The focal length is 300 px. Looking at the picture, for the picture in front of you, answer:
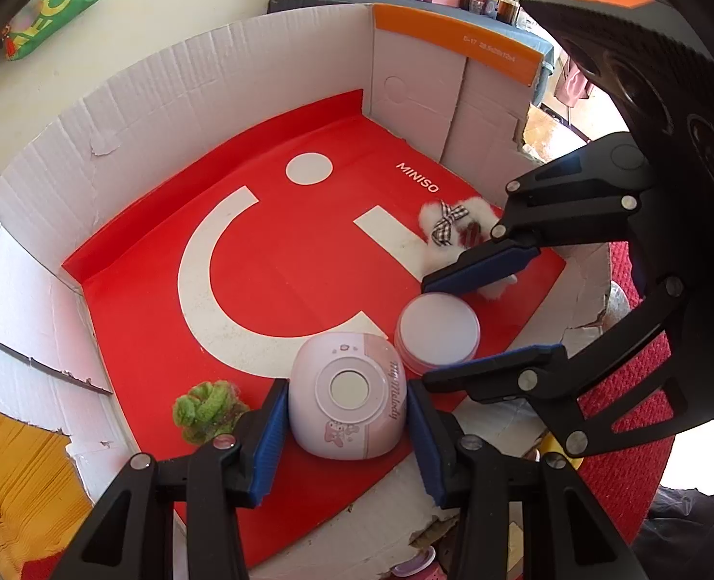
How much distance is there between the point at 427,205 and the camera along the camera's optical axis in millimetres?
162

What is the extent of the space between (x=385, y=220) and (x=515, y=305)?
8.9cm

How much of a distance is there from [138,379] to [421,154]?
0.238m

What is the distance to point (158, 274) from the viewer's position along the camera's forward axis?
0.149m

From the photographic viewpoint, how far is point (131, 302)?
5.48 inches

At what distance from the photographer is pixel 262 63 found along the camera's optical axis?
14.0cm

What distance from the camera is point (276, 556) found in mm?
83

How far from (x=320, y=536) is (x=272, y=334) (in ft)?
0.314

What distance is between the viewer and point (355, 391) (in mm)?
100

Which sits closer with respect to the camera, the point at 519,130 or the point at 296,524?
the point at 296,524

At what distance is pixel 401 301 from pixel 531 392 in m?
0.081

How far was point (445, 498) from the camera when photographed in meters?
0.060

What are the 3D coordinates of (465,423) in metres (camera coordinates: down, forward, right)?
(0.054, 0.107, 0.045)

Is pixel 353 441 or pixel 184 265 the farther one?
pixel 184 265

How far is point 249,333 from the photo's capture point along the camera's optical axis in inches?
5.37

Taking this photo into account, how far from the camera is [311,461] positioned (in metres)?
0.108

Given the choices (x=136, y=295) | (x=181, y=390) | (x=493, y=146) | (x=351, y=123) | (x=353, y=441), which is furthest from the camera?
(x=351, y=123)

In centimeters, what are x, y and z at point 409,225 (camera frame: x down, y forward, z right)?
(-3.9, 17.2, 3.2)

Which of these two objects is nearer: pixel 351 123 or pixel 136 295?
pixel 136 295

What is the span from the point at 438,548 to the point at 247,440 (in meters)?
0.099

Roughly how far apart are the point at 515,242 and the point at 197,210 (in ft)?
0.602

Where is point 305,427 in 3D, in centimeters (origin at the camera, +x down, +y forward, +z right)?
(4.8, 9.5, -1.8)

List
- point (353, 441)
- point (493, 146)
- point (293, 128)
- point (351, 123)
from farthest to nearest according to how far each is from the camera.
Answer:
point (351, 123) > point (293, 128) > point (493, 146) > point (353, 441)
